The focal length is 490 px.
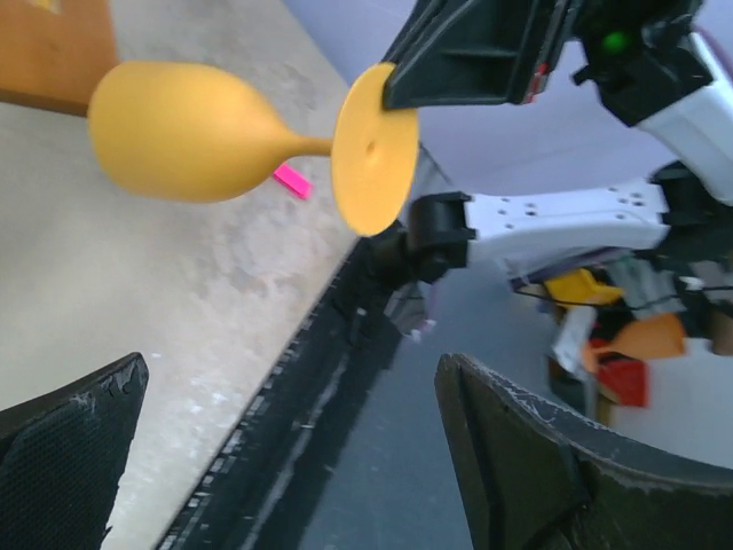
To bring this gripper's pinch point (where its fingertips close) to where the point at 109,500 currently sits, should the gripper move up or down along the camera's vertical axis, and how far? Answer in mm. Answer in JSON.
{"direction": "down", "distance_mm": 30}

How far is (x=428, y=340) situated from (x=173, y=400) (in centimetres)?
37.2

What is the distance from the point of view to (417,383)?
636mm

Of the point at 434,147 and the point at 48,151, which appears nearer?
the point at 48,151

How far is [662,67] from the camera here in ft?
1.044

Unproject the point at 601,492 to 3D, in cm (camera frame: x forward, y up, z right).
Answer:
(7.5, -3.2, 3.5)

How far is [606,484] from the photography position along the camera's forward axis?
74 millimetres

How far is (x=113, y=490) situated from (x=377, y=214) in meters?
0.155

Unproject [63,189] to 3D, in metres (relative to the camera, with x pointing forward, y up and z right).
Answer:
(0.399, 0.073, -0.259)

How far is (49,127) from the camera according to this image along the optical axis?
40.8cm

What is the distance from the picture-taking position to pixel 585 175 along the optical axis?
0.776m

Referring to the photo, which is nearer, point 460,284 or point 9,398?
point 9,398

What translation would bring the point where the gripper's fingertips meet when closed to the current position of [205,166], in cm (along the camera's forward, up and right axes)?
(9.8, 8.1, -6.2)

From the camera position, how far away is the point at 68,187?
1.324ft

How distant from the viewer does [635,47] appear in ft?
1.020

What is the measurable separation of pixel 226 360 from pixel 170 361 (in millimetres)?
57

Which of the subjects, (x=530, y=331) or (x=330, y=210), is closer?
(x=330, y=210)

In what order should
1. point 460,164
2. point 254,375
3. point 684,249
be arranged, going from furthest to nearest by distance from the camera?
1. point 460,164
2. point 684,249
3. point 254,375

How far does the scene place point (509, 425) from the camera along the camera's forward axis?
0.109 m

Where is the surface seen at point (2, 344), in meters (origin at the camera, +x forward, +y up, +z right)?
(0.333, -0.050, -0.263)

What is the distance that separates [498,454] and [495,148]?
0.752 m

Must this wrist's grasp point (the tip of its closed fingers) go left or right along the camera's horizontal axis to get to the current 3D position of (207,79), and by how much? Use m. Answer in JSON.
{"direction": "left", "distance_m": 0.061}

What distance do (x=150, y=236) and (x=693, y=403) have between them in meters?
2.904

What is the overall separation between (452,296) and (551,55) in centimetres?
53.1

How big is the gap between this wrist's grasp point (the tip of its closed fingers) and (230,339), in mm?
345

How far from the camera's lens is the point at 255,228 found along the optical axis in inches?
21.26

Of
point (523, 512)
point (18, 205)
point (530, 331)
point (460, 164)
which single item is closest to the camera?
point (523, 512)
